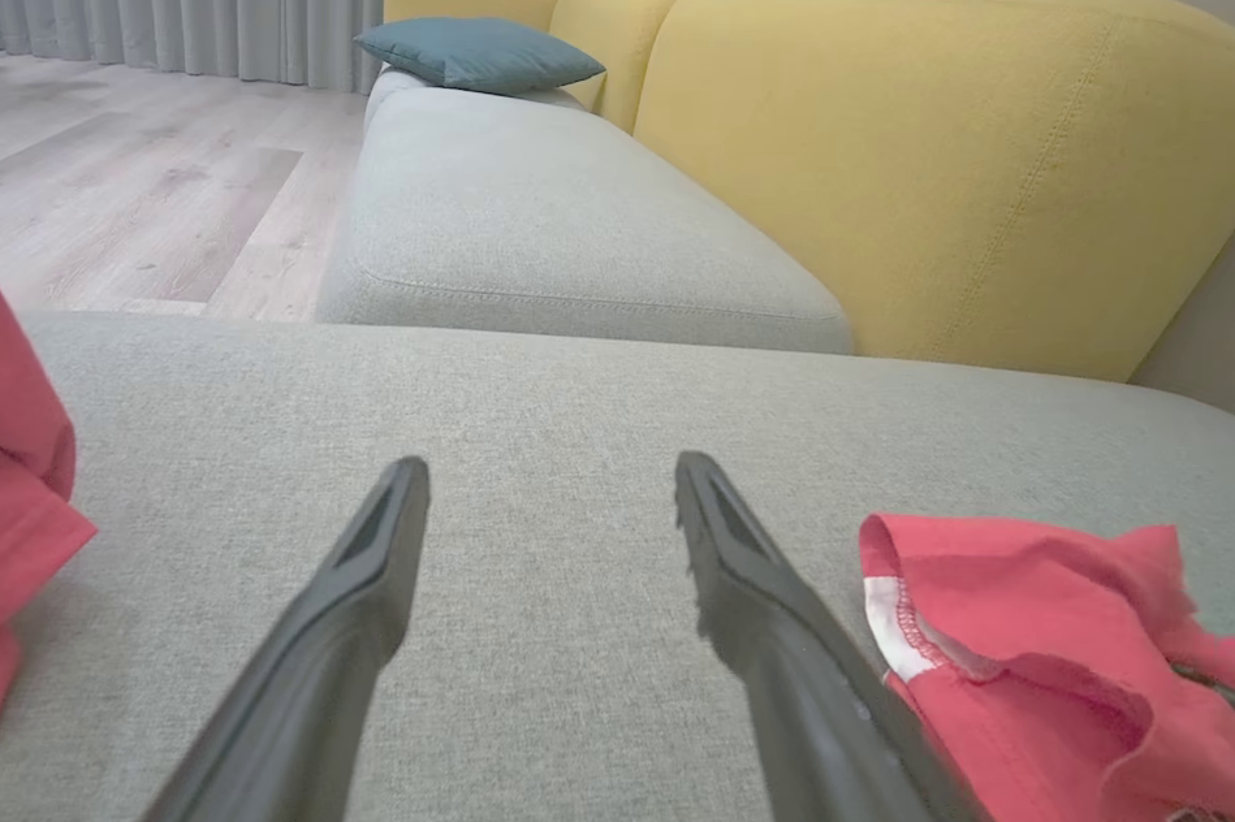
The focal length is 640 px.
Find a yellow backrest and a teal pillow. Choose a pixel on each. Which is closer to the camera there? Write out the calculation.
Yellow backrest: pixel (990, 142), depth ≈ 58.6 cm
Teal pillow: pixel (487, 55), depth ≈ 148.5 cm
Depths: 58.6 < 148.5
Closer to the camera: yellow backrest
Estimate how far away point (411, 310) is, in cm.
56.6
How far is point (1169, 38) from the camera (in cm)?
51.0
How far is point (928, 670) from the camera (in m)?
0.206
